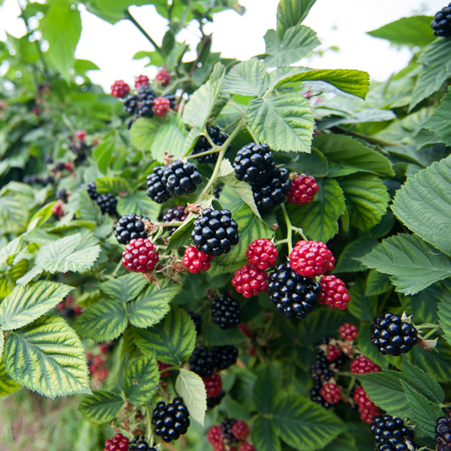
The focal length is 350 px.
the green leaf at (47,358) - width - 3.8 cm
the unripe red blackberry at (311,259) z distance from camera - 15.8 cm
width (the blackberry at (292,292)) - 2.1 cm
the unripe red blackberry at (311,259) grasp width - 2.0 cm
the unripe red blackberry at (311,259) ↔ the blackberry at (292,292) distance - 1.9 cm
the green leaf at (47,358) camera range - 18.4 cm
